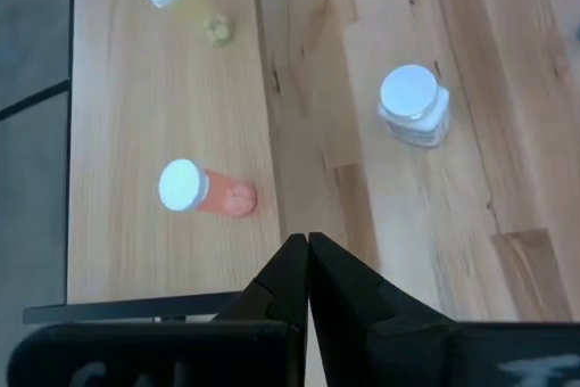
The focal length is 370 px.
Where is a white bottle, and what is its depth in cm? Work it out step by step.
Pixel: (415, 98)
Edges: (381, 103), (448, 108)
Apparent size = √((448 − 381)² + (108 − 103)²) = 67 px
Actual size ≈ 5.2 cm
Distance from the camera = focal length × actual size / apparent size = 370 × 5.2 / 67 = 28.7 cm
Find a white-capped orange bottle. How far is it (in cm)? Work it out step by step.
Pixel: (195, 188)
Edges: (206, 210), (210, 170)
Apparent size = √((210 − 206)² + (210 − 170)²) = 40 px
Actual size ≈ 2.1 cm
Distance from the camera = focal length × actual size / apparent size = 370 × 2.1 / 40 = 19.4 cm
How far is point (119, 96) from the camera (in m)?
0.307
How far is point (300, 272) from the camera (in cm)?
7.8
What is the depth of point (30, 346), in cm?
3.6
